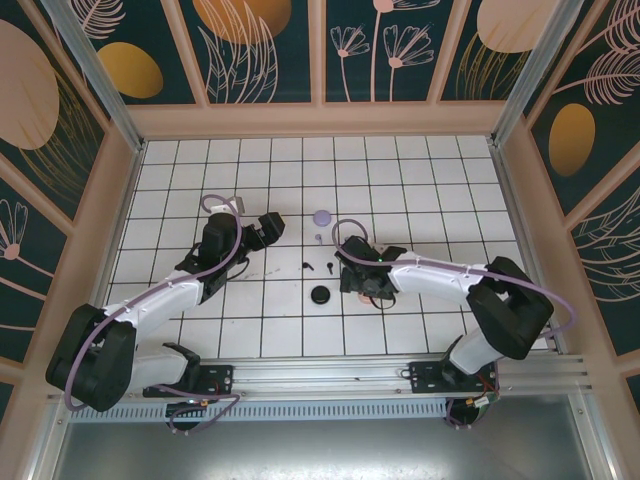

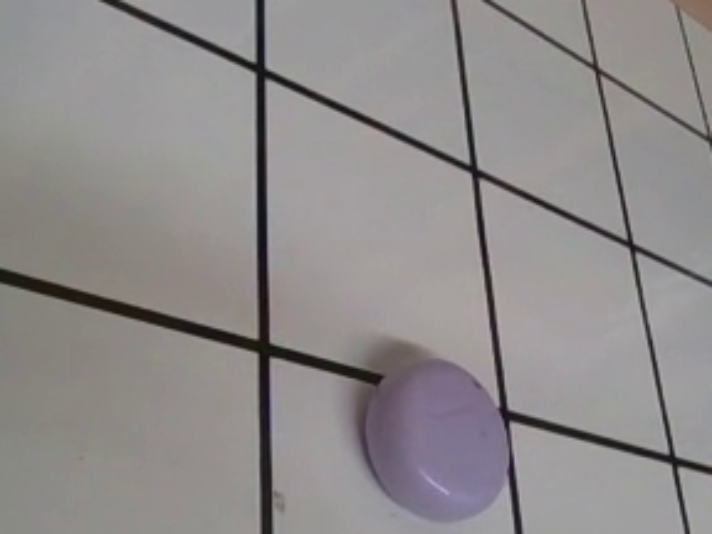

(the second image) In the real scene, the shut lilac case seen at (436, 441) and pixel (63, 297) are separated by 111 millimeters, point to point.
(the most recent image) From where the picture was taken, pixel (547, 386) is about 357 millimeters away.
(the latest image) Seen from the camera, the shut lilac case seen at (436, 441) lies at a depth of 278 millimeters.
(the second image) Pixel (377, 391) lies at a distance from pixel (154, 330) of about 70 millimeters.
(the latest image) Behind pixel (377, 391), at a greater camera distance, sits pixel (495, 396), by 47 millimeters.
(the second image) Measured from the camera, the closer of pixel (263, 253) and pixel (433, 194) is pixel (263, 253).
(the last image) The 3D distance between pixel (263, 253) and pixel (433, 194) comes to 91 millimeters.
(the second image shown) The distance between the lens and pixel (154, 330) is 255 millimeters.
